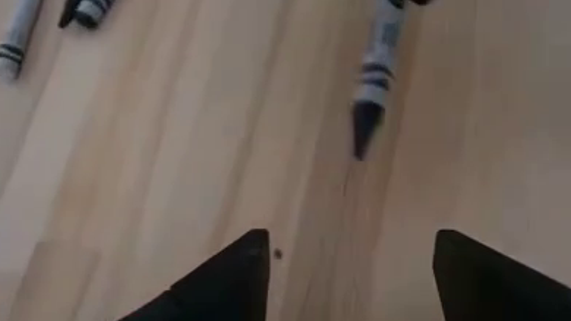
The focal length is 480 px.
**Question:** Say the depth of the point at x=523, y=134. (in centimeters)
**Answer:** 14.2 cm.

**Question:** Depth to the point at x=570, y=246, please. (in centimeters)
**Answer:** 12.7 cm.

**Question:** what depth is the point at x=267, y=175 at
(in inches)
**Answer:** 6.2 in.

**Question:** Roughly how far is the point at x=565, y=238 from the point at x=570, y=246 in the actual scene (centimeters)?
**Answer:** 0.3 cm.

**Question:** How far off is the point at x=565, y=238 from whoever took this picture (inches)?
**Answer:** 5.1 in.

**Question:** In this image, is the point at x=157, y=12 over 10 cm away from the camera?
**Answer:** Yes.

